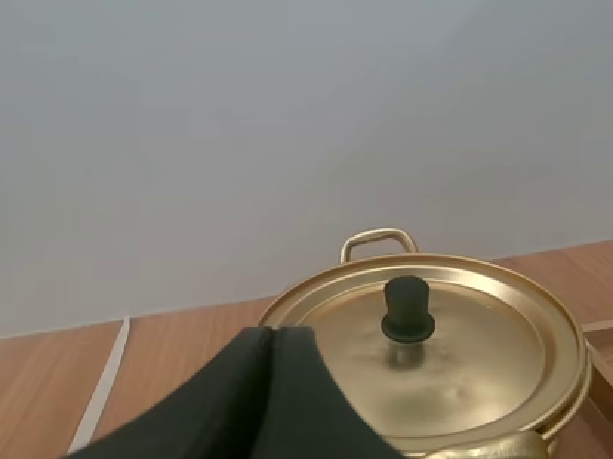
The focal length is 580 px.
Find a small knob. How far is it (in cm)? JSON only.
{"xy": [409, 323], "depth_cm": 29.1}
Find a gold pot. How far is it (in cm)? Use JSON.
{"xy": [474, 397], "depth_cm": 25.4}
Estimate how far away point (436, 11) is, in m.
0.438
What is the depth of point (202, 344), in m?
0.458
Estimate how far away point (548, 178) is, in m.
0.500
